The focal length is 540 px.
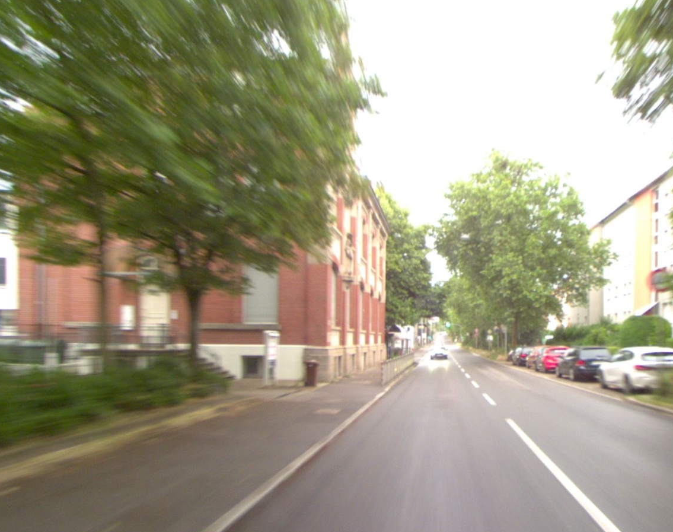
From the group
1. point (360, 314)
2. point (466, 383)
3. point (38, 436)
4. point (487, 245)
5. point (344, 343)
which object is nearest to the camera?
point (38, 436)

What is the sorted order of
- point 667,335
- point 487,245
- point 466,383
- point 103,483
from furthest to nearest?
point 487,245 → point 667,335 → point 466,383 → point 103,483

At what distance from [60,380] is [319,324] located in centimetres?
1240

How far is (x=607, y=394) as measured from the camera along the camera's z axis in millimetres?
15352

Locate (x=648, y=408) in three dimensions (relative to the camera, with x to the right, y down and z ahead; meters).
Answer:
(6.99, 3.10, 10.73)

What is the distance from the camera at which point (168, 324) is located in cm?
2269

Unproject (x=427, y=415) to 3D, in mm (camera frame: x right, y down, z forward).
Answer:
(2206, 3549, 12446)

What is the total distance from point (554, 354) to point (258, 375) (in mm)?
15189

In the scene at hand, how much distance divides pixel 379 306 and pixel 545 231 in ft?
48.4

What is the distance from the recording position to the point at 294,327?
2142 centimetres

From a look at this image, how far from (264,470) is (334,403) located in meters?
7.98

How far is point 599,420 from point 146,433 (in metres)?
8.71

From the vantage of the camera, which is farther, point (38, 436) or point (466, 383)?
point (466, 383)

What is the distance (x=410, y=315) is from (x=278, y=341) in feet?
80.2

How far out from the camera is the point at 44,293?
77.1 feet

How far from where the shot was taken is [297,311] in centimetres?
2149

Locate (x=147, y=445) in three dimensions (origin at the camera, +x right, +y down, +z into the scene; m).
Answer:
(-3.01, 2.96, 9.23)

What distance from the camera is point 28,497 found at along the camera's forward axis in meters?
6.24

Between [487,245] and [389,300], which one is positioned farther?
[487,245]

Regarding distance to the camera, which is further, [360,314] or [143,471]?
[360,314]

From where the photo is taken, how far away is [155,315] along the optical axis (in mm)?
22812

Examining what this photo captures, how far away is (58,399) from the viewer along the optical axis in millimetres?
8925

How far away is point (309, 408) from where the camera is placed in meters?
14.0
